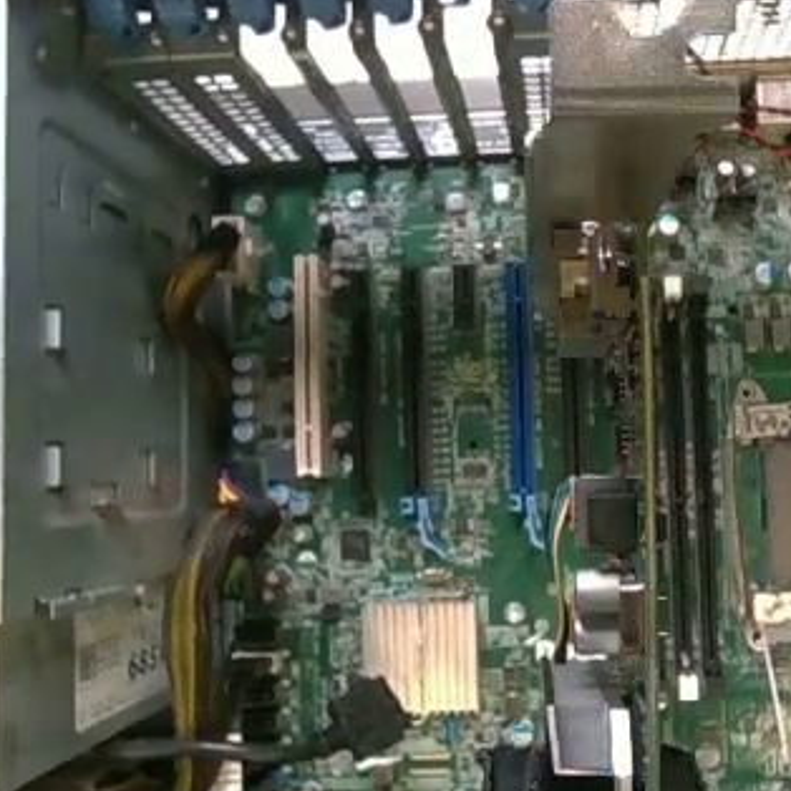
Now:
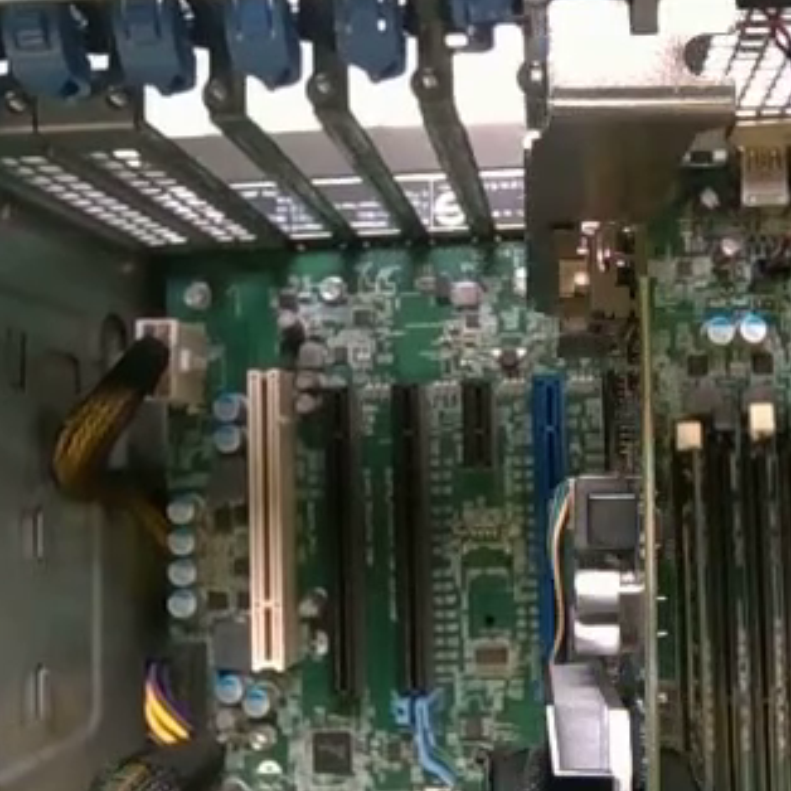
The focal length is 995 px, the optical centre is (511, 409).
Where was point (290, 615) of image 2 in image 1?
[325, 439]
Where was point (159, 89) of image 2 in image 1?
[254, 29]
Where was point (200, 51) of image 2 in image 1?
[279, 6]
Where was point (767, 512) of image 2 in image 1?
[680, 363]
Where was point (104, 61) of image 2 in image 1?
[215, 12]
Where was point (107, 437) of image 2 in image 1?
[200, 286]
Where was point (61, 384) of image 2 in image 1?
[161, 257]
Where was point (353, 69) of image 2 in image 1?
[379, 15]
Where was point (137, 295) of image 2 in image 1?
[210, 204]
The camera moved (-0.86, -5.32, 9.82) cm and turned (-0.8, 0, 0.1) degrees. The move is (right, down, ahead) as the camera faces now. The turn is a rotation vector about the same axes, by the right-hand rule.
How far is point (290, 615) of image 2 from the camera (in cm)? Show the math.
Same point in image 1: (325, 439)
Lens distortion: small
Without the rotation = (325, 439) rotated by (0.8, 0, -0.1) degrees = (325, 425)
Parallax in y = 425 - 615 = -190 px
Pixels from centre = 425 - 409 = 16 px
Depth = (focal length · move down - pixels from centre · move ahead) / parallax = (995 · (-5.32) - 16 · 9.82) / (-190) = (-5293.4 - 157.12) / (-190) = -5450.52 / (-190) = 28.7 cm
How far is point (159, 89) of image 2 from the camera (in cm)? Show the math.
Same point in image 1: (254, 29)
Lens distortion: small
Without the rotation = (254, 29) rotated by (0.8, 0, -0.1) degrees = (252, 13)
Parallax in x = 252 - 159 = 93 px
Pixels from centre = 252 - 511 = -259 px
Depth = (focal length · move right - pixels from centre · move ahead) / parallax = (995 · (-0.86) - (-259) · 9.82) / 93 = (-855.7 - (-2543.38)) / 93 = 1687.68 / 93 = 18.1 cm
